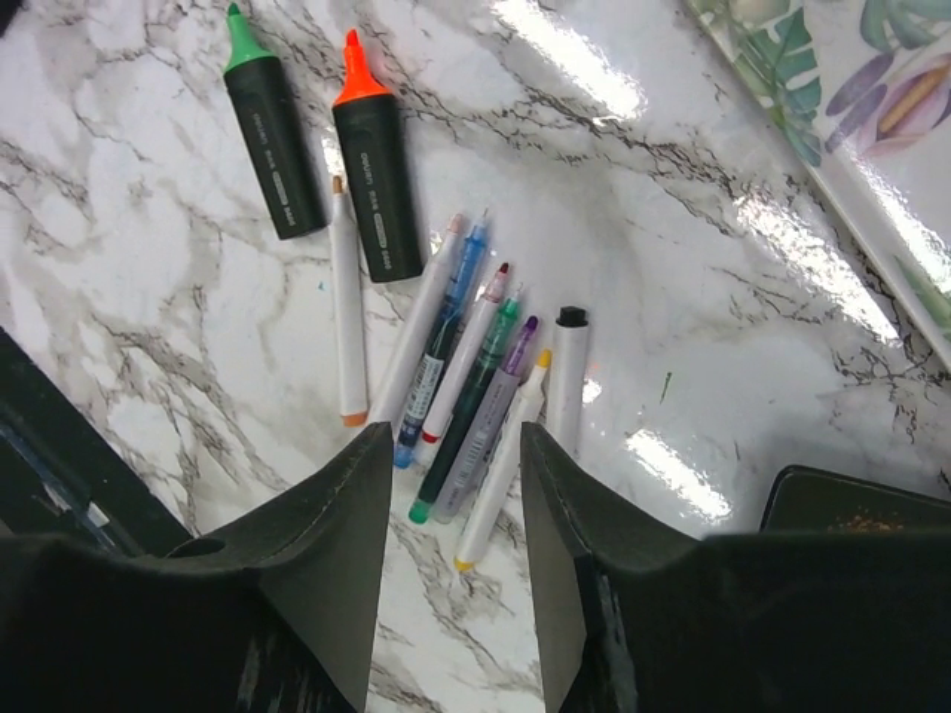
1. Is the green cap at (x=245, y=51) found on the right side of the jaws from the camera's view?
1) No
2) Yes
1
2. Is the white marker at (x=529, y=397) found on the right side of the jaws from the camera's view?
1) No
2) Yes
2
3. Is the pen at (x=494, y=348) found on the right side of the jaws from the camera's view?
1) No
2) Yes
2
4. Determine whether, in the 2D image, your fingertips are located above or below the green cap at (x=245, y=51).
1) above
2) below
2
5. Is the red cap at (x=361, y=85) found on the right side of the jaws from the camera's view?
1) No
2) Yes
1
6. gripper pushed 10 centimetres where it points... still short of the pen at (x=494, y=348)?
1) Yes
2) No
2
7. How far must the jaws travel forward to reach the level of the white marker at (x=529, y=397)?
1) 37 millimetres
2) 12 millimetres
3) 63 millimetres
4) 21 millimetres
3
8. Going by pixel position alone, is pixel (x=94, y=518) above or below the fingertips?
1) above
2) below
2
